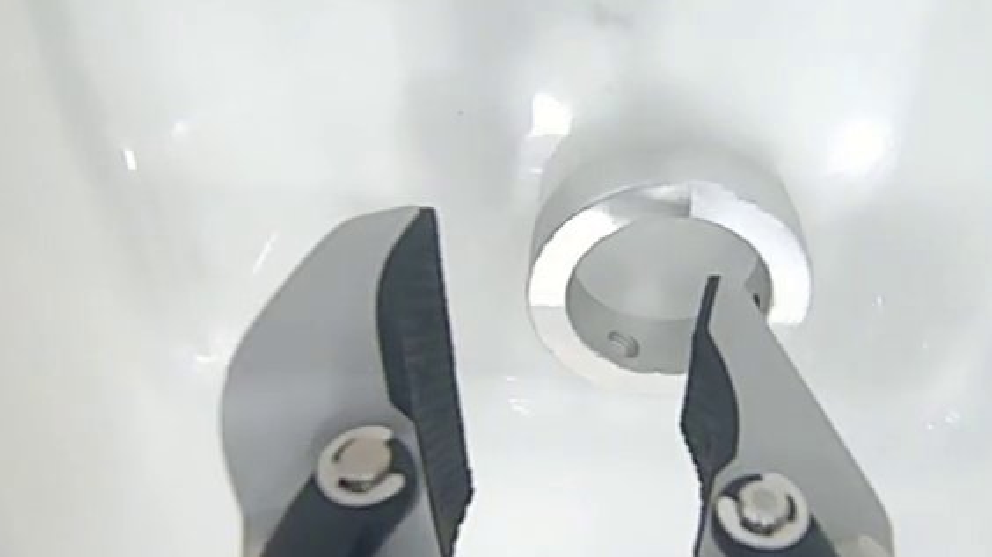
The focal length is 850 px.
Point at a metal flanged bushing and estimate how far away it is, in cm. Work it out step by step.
Location: (634, 231)
Edge pixels: (528, 293), (799, 223)
Size in pixels = sqrt((799 - 528)**2 + (293 - 223)**2) = 280 px
True size ~ 4.6 cm
Distance = focal length * true size / size in pixels = 850 * 4.6 / 280 = 14.0 cm
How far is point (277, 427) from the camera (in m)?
0.093
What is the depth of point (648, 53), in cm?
13.0
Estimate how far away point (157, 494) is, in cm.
21.1
